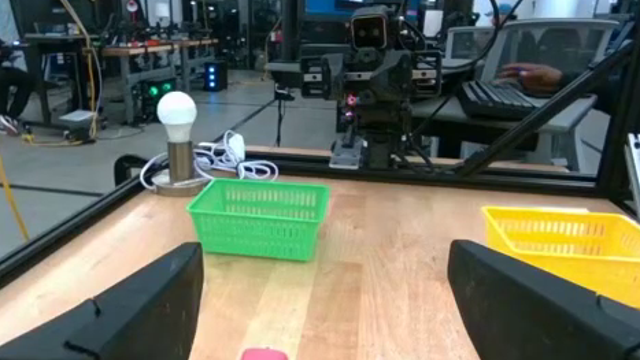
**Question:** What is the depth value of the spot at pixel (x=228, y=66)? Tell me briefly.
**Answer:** Around 5268 millimetres.

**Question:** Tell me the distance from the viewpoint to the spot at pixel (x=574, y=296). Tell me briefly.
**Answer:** The spot at pixel (x=574, y=296) sits about 77 millimetres away.

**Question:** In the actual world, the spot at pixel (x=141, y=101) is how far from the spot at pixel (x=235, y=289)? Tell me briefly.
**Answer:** Close to 4581 millimetres.

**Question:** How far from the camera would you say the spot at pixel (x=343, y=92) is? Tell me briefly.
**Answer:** The depth is 569 millimetres.

